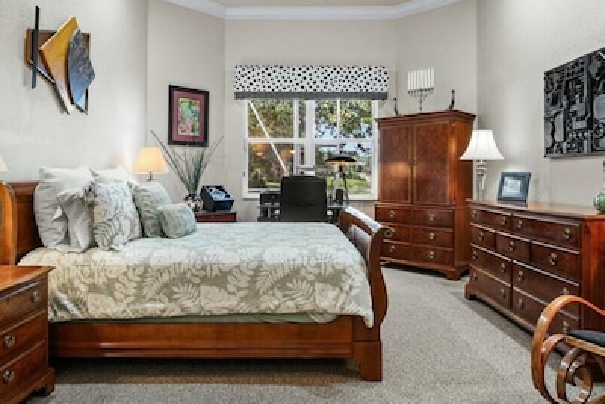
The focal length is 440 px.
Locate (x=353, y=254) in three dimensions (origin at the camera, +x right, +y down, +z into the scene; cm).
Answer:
(28, 29, 247)

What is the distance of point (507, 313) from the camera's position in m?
3.32

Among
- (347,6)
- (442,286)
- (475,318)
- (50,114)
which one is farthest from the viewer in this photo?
(347,6)

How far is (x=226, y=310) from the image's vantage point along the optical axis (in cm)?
237

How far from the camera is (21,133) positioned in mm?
2636

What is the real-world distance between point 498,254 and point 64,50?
11.7ft

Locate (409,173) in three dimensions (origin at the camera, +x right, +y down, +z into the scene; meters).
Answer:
(1.18, -0.33, 4.89)

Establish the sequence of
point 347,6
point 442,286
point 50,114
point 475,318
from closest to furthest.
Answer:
1. point 50,114
2. point 475,318
3. point 442,286
4. point 347,6

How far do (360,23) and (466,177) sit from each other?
7.83 feet

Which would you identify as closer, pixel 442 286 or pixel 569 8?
pixel 569 8

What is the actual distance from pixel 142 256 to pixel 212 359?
2.53 feet

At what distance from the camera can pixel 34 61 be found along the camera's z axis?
267 centimetres

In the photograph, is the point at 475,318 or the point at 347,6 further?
the point at 347,6

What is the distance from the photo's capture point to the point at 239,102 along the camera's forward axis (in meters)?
5.57

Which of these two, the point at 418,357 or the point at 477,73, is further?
the point at 477,73

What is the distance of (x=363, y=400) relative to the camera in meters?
2.22

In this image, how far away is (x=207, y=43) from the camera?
5318 mm

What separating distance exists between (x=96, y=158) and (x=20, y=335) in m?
1.97

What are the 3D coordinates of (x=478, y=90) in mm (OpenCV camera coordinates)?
(1985, -1274, 4944)

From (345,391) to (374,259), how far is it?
0.69m

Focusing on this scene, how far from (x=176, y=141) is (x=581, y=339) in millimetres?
4291

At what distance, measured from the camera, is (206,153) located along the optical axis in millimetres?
5401

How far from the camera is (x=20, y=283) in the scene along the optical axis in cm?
192
